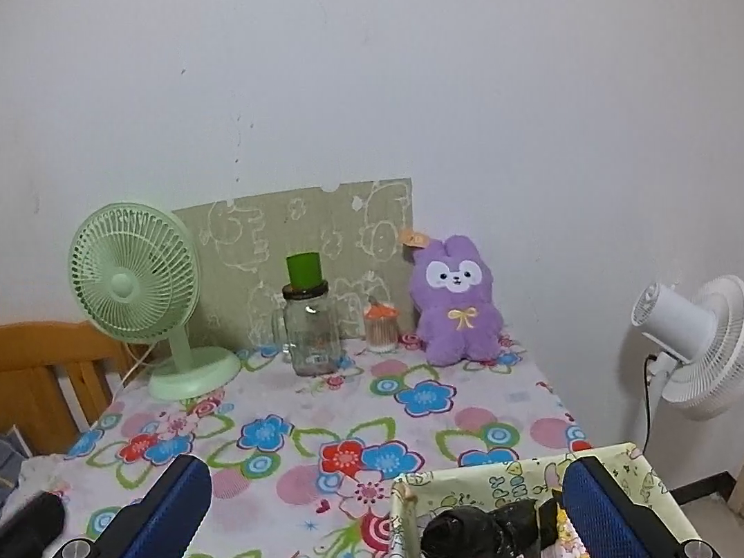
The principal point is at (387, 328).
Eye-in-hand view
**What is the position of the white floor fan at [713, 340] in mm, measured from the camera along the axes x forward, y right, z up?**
[598, 589, -4]

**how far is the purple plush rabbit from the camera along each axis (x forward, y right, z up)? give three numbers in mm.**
[667, 106, 91]

